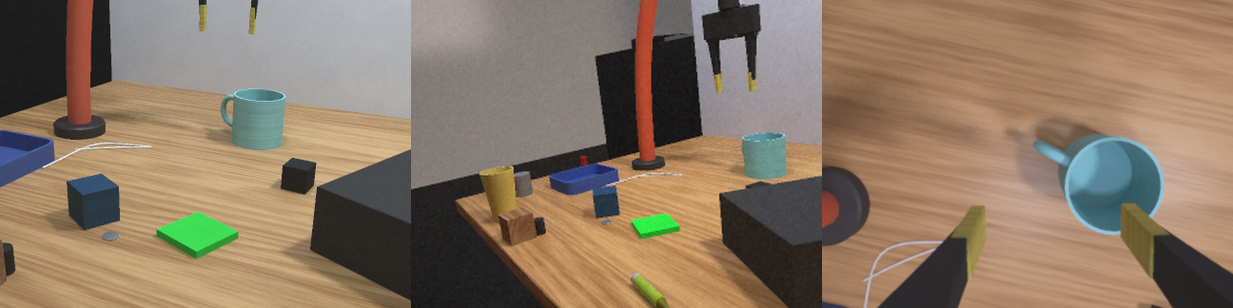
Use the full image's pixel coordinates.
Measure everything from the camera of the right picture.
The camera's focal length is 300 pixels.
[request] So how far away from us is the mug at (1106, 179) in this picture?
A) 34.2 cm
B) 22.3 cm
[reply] A)
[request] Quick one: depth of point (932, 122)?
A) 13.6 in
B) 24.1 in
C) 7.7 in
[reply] A)
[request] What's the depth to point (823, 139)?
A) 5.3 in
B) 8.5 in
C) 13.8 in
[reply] C)
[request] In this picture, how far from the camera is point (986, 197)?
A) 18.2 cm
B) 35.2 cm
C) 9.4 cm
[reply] B)
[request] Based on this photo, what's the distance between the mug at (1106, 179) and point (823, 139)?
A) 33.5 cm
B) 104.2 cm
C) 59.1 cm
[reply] A)
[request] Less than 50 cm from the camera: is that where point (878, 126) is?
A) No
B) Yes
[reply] B)
